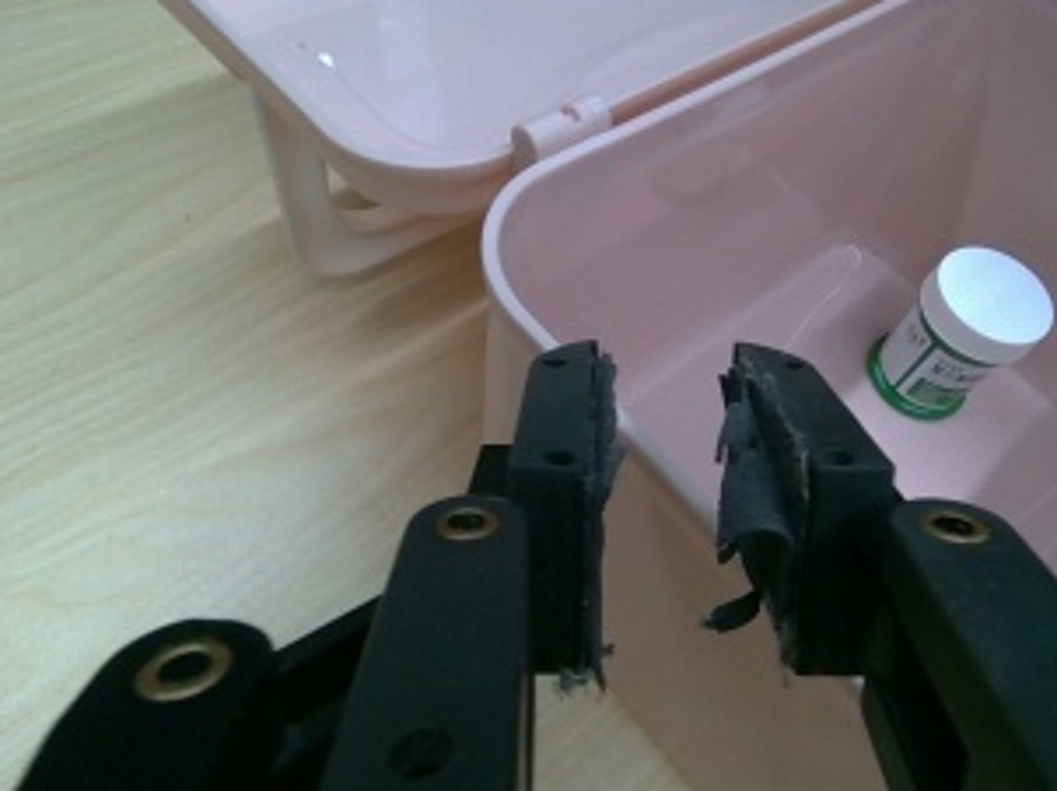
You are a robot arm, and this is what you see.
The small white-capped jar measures 34 mm across.
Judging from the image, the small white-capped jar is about 66 mm long.
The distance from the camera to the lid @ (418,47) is 218 mm.
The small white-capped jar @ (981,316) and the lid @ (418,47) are 191 mm apart.
